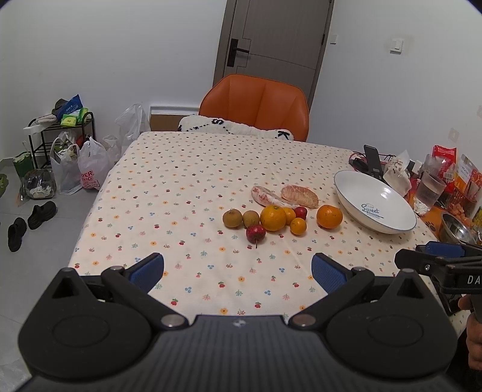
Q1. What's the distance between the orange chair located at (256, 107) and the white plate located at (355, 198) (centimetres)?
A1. approximately 66.5 cm

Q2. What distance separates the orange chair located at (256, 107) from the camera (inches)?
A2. approximately 36.8 in

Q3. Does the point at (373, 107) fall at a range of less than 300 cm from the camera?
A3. yes

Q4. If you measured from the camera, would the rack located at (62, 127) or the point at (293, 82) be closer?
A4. the rack located at (62, 127)

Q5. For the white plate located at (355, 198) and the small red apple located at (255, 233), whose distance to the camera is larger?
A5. the white plate

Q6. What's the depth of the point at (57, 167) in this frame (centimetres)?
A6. approximately 122.3 cm

